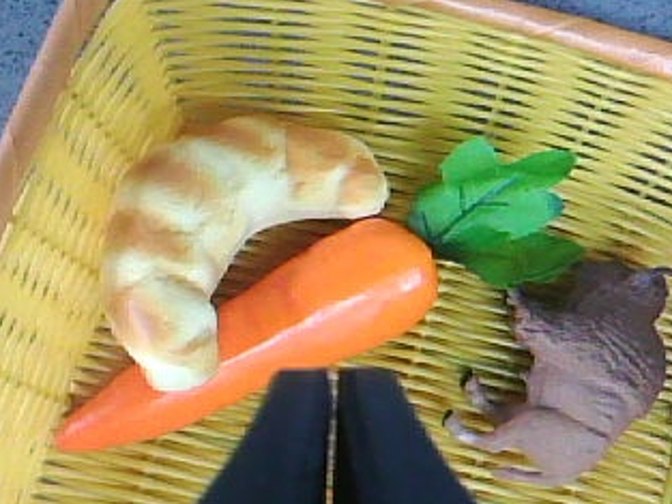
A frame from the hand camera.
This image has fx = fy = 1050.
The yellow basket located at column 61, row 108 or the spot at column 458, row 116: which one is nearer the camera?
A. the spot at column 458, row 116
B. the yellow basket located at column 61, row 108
B. the yellow basket located at column 61, row 108

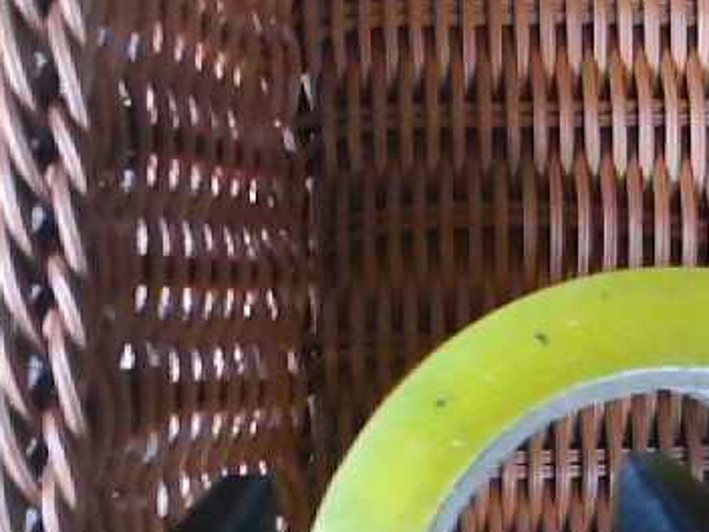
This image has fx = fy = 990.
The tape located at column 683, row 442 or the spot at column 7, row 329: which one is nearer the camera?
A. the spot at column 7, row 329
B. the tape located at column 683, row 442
A. the spot at column 7, row 329

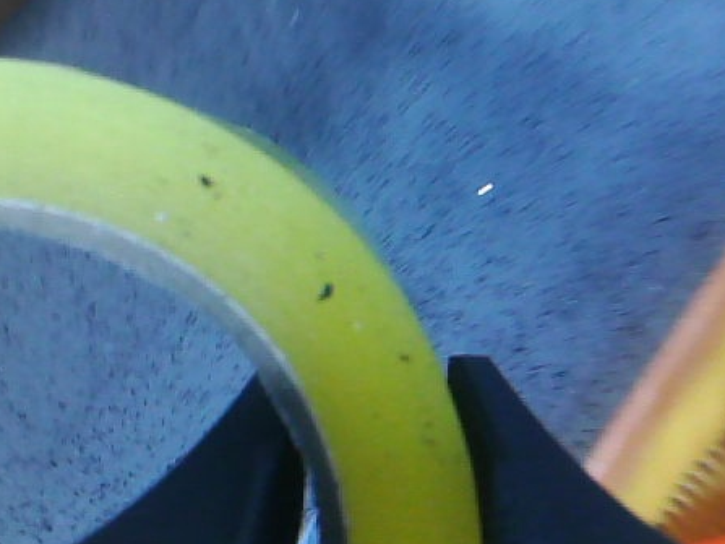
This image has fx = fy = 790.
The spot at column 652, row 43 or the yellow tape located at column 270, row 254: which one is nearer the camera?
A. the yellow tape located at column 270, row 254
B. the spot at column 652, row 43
A. the yellow tape located at column 270, row 254

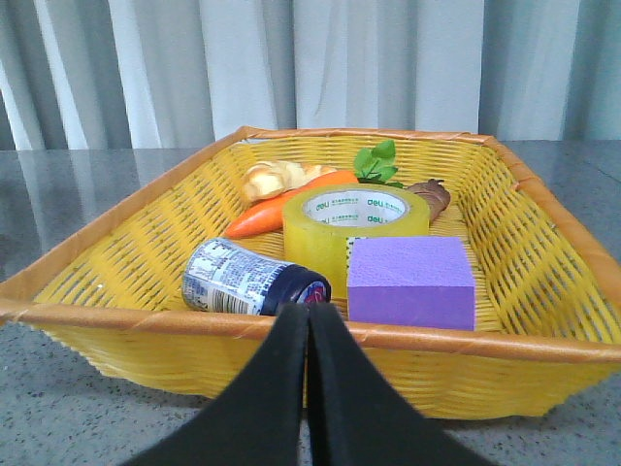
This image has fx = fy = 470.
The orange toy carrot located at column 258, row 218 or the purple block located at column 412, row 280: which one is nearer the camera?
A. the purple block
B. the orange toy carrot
A. the purple block

